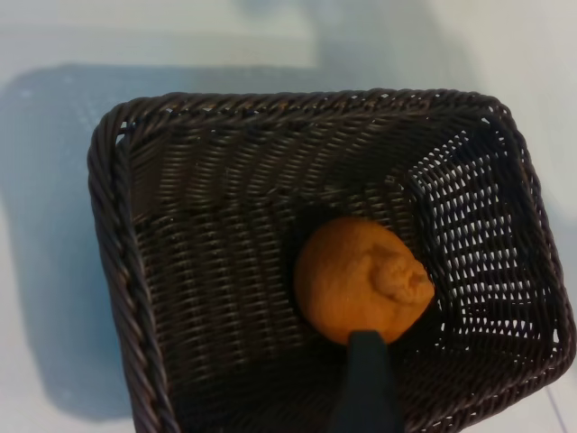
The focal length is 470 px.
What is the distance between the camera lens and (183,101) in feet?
0.656

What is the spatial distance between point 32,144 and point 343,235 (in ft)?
0.524

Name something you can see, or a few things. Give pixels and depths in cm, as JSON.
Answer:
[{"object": "orange", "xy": [361, 280], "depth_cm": 24.4}]

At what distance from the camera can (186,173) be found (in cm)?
23.2

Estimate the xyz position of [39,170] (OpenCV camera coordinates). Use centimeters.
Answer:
(-11.8, -1.6, 22.0)

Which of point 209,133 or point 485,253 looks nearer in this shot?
point 209,133

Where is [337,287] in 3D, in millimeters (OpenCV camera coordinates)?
(23, 43, 245)

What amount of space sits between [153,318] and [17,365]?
75mm

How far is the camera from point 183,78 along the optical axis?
0.265 meters

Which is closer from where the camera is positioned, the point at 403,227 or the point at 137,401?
the point at 137,401

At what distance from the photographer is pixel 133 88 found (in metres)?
0.249

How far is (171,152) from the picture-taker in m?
0.214

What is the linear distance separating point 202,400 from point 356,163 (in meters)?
0.154

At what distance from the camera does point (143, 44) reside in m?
0.254

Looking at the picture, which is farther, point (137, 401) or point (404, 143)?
point (404, 143)

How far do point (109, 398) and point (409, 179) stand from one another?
0.223 m

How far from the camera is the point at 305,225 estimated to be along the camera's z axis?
283mm

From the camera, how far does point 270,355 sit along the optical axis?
25.8cm
